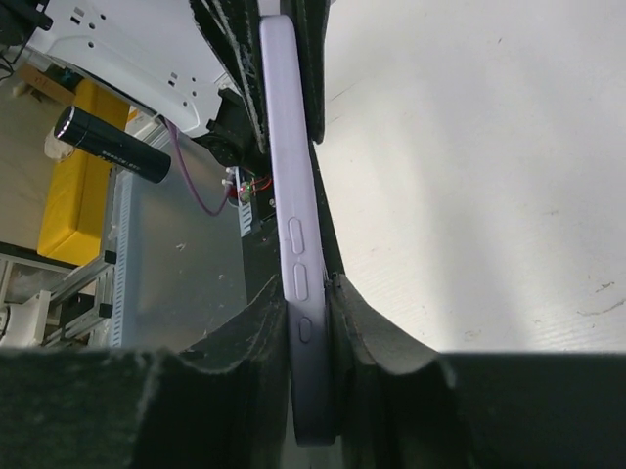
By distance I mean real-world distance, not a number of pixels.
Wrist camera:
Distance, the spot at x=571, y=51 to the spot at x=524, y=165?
About 133 mm
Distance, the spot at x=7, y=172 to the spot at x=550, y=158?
About 2745 mm
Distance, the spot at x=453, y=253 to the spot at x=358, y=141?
About 212 mm
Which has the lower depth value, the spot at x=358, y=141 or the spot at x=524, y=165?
The spot at x=524, y=165
